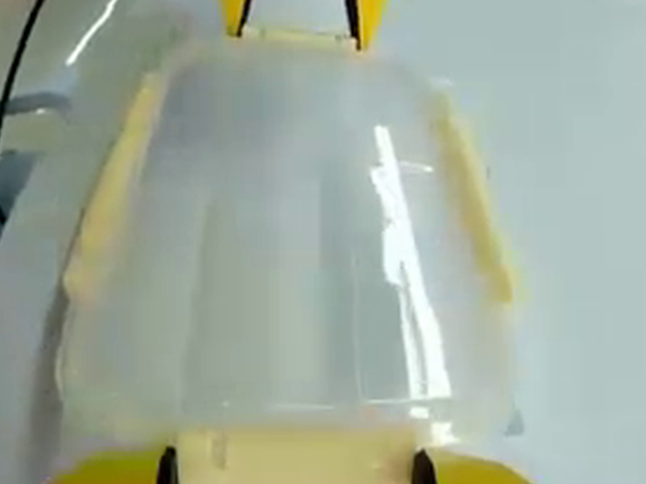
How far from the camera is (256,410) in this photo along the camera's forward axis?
182mm

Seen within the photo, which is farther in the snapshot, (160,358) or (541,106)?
(541,106)

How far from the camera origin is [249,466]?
11.9 centimetres

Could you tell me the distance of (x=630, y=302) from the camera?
29.5 cm

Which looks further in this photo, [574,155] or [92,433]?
[574,155]

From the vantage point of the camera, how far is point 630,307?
0.957 feet

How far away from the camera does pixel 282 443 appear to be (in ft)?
0.396

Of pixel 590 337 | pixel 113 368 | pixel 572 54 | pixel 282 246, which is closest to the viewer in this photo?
pixel 113 368

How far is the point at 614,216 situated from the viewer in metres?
0.347

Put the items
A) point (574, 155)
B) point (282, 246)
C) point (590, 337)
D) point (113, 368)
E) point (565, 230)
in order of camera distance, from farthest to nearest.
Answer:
point (574, 155) → point (565, 230) → point (590, 337) → point (282, 246) → point (113, 368)

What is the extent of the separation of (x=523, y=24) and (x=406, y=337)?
1.716ft

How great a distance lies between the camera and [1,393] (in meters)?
0.186

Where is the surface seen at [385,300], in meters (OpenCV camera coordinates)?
(0.028, 0.026, 0.220)

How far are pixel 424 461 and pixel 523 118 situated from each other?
14.92 inches

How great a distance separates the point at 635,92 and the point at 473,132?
0.327 m

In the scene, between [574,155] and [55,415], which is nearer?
[55,415]

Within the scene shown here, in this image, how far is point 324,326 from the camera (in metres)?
0.208

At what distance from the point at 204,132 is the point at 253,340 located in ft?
0.364

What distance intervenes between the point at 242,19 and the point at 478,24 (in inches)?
14.86

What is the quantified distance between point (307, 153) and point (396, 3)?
36.3 cm

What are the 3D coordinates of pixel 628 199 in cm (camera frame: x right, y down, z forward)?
(26.2, -3.6, 36.7)

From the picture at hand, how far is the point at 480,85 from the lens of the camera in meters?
0.428

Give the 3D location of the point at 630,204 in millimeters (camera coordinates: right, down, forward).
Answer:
(262, -31, 363)
